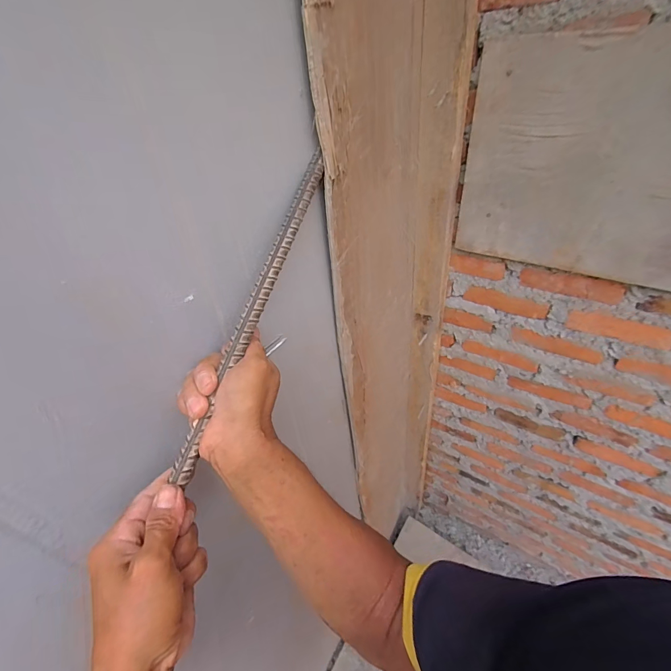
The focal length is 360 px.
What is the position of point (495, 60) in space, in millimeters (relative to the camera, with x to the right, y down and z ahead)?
(208, -358, 469)

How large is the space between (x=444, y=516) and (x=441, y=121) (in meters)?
1.203

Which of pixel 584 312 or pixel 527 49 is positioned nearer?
pixel 527 49

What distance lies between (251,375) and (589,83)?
1.695ft

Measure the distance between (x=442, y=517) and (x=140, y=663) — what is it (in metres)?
1.223

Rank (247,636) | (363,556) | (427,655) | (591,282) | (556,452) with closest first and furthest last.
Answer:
(427,655) < (363,556) < (591,282) < (556,452) < (247,636)

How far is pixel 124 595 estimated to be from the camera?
226 millimetres

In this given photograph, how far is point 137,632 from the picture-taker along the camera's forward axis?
8.53 inches

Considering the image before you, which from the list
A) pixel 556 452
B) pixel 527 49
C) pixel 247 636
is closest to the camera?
pixel 527 49

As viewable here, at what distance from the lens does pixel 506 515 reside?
1.058m

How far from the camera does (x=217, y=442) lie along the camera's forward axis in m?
0.281

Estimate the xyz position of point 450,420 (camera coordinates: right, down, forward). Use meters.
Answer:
(0.306, 0.225, 0.951)

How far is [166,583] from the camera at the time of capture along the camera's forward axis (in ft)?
0.763

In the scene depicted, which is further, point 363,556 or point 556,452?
point 556,452

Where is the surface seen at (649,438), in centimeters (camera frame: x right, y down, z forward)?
(57.9, 18.9, 65.9)

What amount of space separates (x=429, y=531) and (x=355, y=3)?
4.158ft

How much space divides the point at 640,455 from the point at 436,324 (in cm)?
45.9

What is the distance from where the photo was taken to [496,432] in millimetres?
882

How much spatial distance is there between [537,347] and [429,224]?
0.316 m

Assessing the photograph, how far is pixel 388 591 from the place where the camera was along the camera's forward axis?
0.298 metres

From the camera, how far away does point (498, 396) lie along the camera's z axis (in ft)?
2.679

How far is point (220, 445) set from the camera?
0.282 meters

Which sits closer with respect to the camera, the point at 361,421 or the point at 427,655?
the point at 427,655
